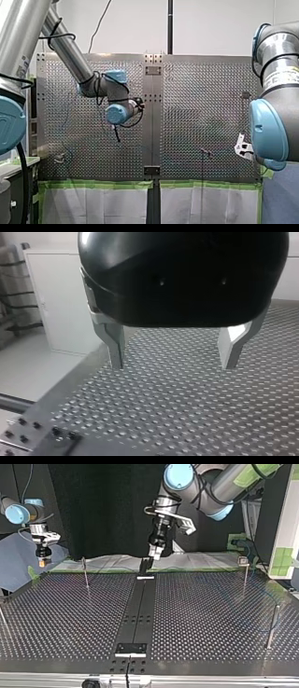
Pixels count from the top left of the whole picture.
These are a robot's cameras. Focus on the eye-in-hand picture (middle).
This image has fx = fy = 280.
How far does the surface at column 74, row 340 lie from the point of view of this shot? About 192.1 cm
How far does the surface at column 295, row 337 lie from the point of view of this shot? About 66.9 cm
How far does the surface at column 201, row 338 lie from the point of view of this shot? About 69.1 cm
